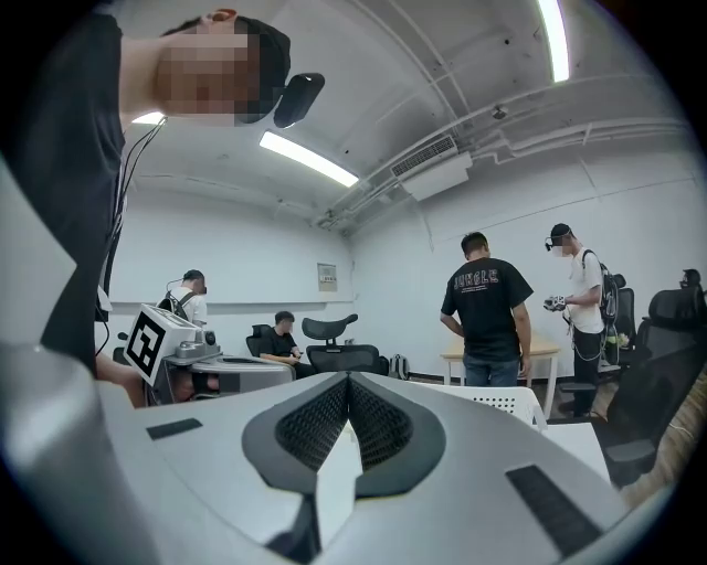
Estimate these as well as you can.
larger camera distance point x=323, y=262 or point x=473, y=190:
point x=323, y=262
closest to lens, point x=225, y=241 or point x=421, y=199:
point x=225, y=241
camera-to-point x=264, y=237 distance (feet):
8.4
sensor-to-point x=319, y=351 distance (feet):
3.6
distance from point x=407, y=299 to point x=319, y=351 (feet):
7.1
point x=407, y=299 depth estimate (feet):
9.4
direct distance point x=473, y=190–point x=225, y=241 (feet):
12.8
